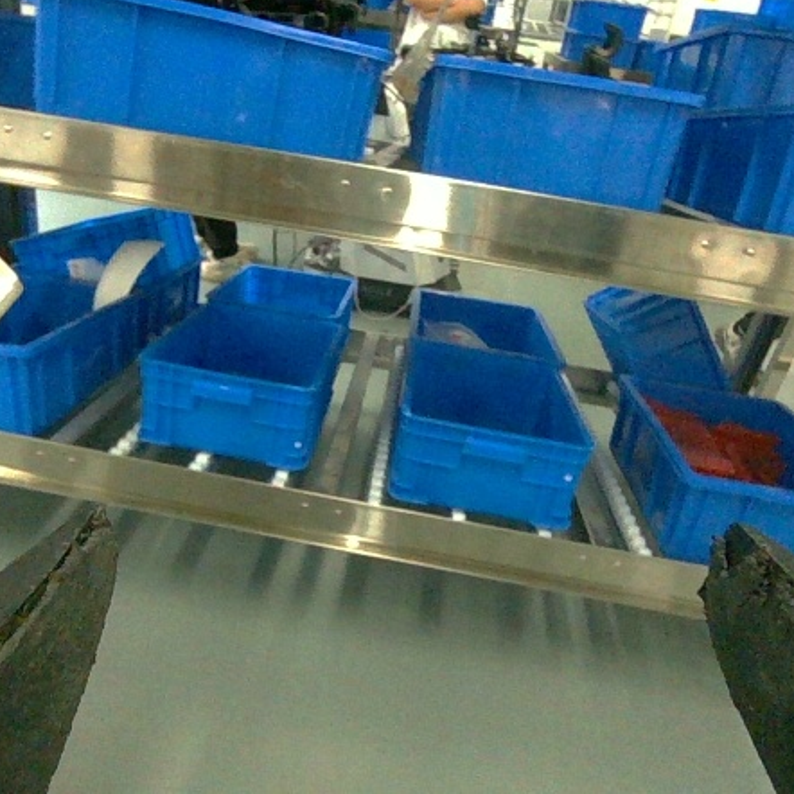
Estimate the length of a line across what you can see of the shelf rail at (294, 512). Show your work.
Real size: about 8.4 cm
Opposite edges: (290, 539), (299, 491)
Size in pixels = sqrt((299 - 290)^2 + (539 - 491)^2) = 49 px
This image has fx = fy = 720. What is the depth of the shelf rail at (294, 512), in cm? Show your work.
Distance = focal length * real size / size in pixels = 720 * 8.4 / 49 = 123.4 cm
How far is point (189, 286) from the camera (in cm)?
199.2
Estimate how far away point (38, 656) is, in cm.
8.1
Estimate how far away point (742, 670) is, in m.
0.106
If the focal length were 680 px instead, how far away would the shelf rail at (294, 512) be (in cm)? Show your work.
Distance = focal length * real size / size in pixels = 680 * 8.4 / 49 = 116.6 cm
